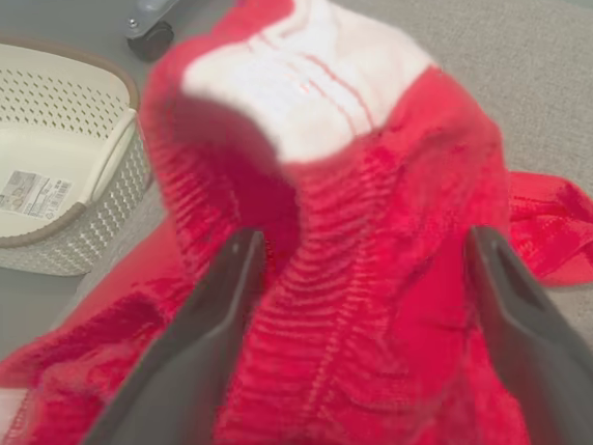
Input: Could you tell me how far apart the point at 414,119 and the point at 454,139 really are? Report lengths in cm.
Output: 1 centimetre
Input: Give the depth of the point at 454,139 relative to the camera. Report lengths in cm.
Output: 9 centimetres
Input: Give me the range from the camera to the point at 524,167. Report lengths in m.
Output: 0.24 metres
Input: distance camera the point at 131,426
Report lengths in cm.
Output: 7 centimetres
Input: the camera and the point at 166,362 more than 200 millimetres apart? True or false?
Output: False
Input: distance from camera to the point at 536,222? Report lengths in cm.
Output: 21 centimetres
